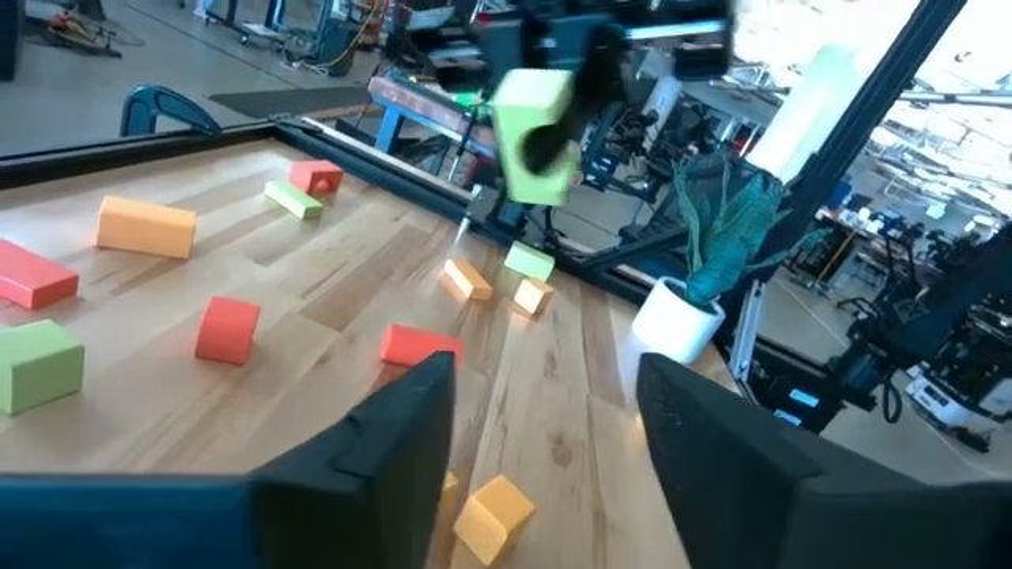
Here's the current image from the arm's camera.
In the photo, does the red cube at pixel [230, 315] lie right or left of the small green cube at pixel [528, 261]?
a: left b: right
a
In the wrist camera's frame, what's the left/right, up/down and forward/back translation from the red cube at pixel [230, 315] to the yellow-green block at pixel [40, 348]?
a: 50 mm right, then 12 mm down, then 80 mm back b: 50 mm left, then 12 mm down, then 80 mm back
b
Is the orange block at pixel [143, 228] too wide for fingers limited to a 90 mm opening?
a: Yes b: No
b
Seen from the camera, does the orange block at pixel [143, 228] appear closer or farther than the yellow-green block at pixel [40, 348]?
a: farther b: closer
a
